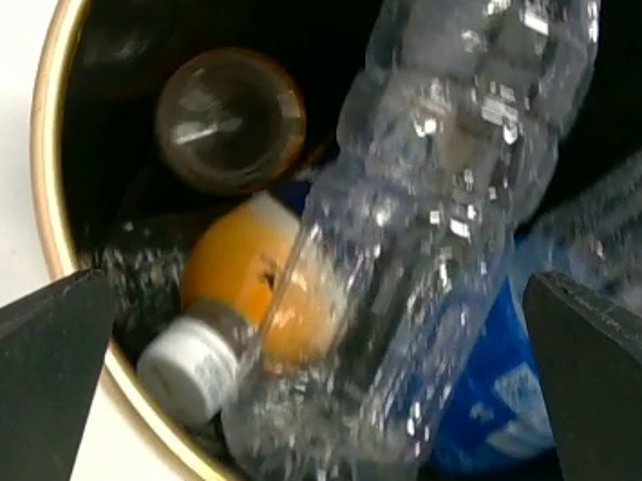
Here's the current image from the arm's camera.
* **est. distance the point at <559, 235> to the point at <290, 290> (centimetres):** 9
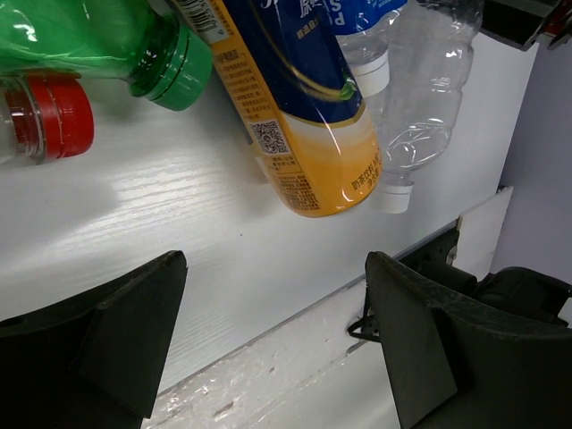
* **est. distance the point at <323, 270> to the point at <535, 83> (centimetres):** 47
